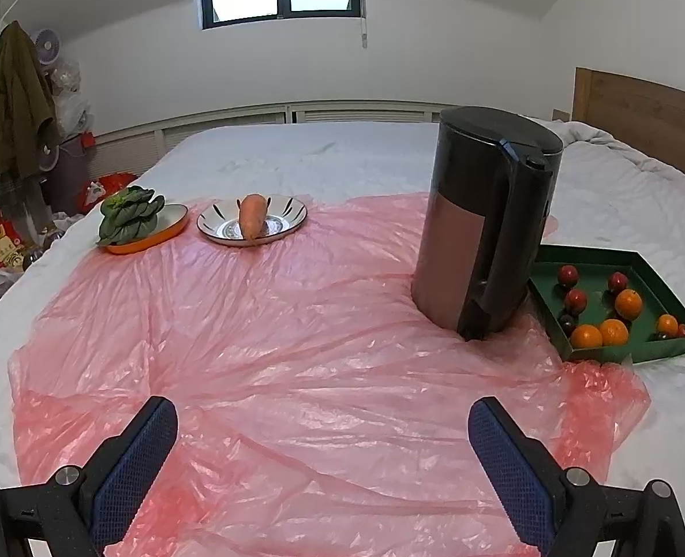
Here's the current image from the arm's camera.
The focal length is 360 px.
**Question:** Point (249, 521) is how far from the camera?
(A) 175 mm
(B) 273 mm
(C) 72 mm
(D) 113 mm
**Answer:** (A) 175 mm

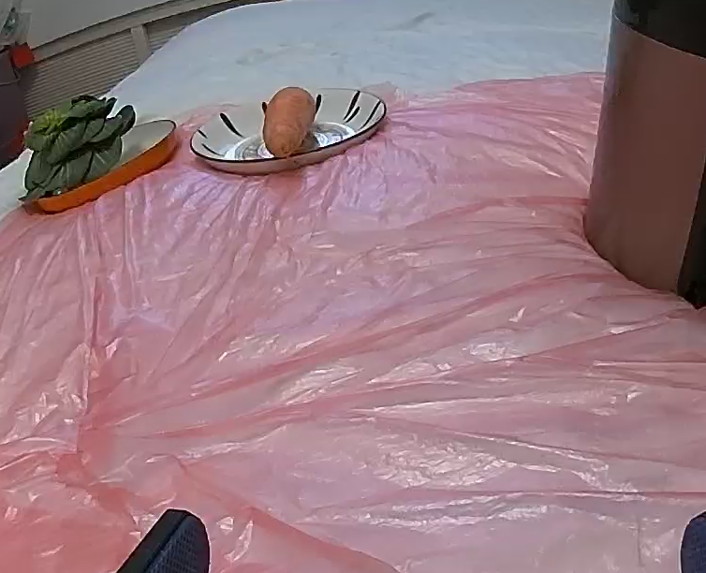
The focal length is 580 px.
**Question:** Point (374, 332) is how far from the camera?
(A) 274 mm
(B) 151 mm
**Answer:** (A) 274 mm

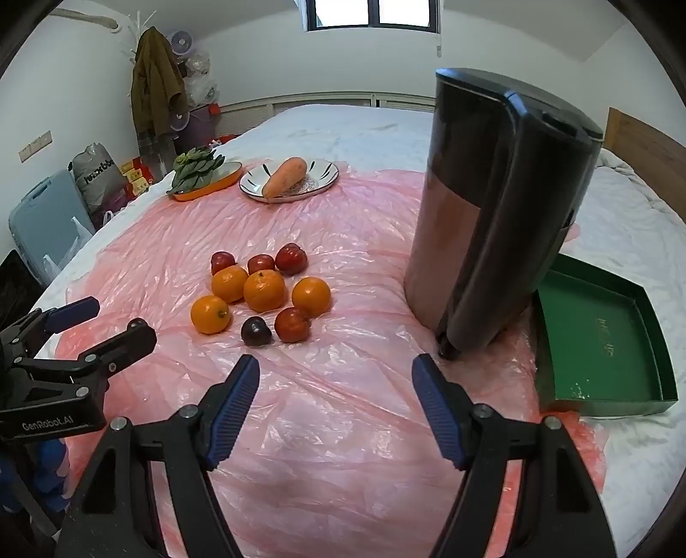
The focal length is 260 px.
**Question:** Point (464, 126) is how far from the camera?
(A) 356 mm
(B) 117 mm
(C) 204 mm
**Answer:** (B) 117 mm

